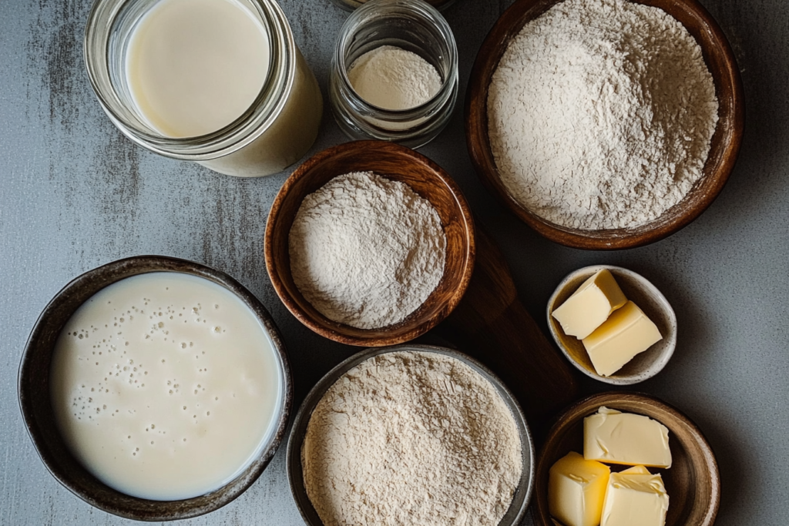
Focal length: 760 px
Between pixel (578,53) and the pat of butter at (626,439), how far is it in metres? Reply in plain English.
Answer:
It comes to 0.215 m.
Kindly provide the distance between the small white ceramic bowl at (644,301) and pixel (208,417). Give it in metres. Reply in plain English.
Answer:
I get 0.256 m.
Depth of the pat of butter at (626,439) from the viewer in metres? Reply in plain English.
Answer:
The pat of butter at (626,439) sits about 0.433 m away.
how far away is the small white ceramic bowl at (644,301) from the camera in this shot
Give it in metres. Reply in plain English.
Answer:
Maybe 0.446 m.
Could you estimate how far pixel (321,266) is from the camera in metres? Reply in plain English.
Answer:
Roughly 0.392 m.
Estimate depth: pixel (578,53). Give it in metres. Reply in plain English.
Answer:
Around 0.385 m.
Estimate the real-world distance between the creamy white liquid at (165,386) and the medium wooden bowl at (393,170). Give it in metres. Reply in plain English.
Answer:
Best guess: 0.170 m.
